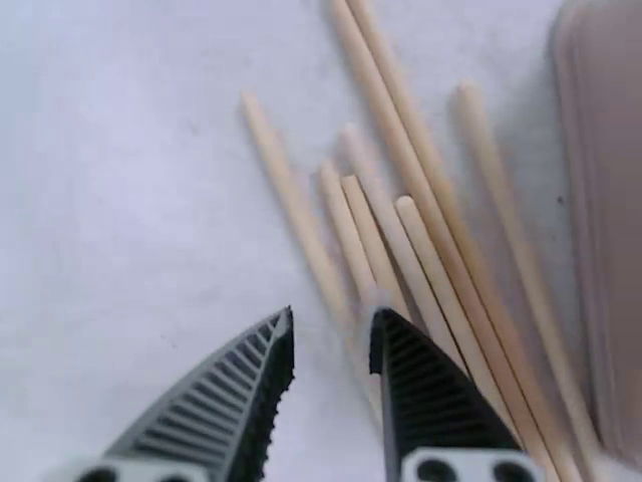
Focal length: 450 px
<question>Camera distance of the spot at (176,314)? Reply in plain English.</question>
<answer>The spot at (176,314) is at a depth of 13.7 cm.</answer>
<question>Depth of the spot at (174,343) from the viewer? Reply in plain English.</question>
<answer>Measured from the camera, the spot at (174,343) is 13.8 cm away.</answer>
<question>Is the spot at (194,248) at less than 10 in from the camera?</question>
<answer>yes</answer>
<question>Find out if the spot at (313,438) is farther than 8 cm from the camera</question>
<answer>yes</answer>
